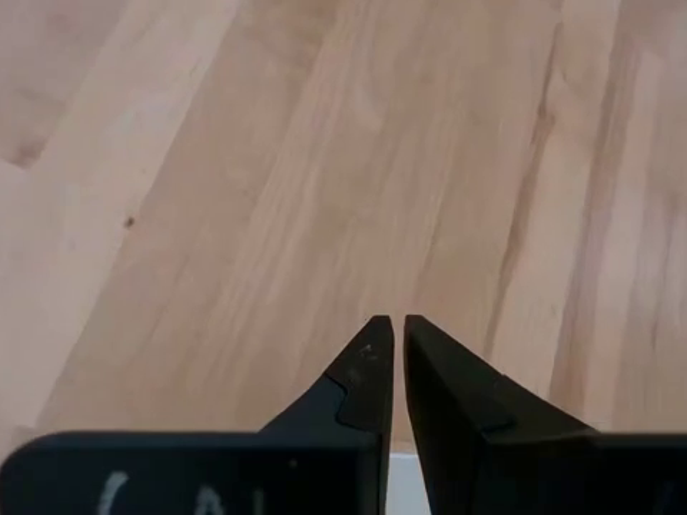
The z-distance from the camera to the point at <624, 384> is 0.28 meters.
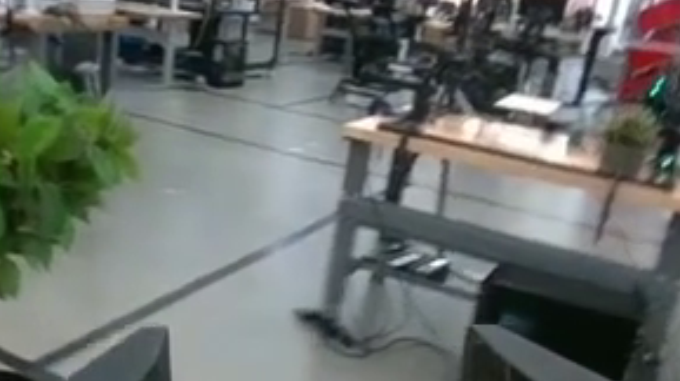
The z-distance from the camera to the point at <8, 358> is 2.30 meters.
